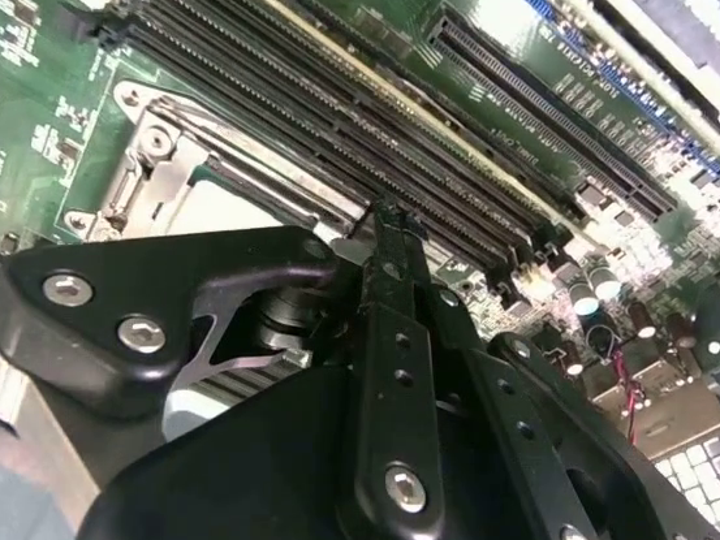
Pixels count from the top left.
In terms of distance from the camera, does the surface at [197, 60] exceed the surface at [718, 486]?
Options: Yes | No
No
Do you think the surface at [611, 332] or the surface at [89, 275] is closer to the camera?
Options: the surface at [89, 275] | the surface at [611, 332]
the surface at [89, 275]
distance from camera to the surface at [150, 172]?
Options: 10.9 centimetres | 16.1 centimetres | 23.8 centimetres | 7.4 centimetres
16.1 centimetres
